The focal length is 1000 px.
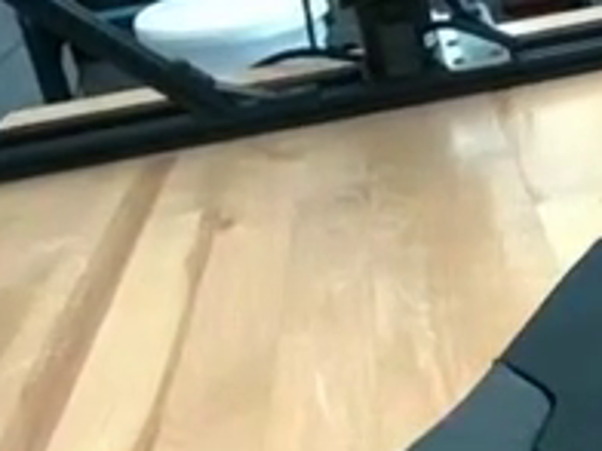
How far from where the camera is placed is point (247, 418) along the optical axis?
0.449 m

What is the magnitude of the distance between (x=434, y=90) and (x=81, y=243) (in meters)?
0.274

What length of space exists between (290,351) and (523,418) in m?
0.428

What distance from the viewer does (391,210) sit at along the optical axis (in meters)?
0.607

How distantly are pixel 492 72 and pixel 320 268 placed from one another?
27.7cm

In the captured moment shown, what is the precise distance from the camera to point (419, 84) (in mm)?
761

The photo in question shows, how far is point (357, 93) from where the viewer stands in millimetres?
766

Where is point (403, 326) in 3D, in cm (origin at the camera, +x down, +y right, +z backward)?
(4.8, 5.0, -48.4)

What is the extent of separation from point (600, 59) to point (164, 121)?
33.9cm

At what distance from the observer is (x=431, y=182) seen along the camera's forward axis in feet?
2.053

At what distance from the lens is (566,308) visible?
0.084 m

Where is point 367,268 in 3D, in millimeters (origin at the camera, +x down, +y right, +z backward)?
(23, 37, -545)

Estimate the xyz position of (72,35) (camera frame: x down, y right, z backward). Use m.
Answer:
(-0.139, -0.160, -0.767)

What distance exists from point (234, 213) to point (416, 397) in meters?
0.257

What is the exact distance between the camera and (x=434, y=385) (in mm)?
434

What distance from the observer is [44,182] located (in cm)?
79.1

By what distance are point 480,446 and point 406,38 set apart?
713 millimetres

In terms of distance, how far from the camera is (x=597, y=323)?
0.080 meters
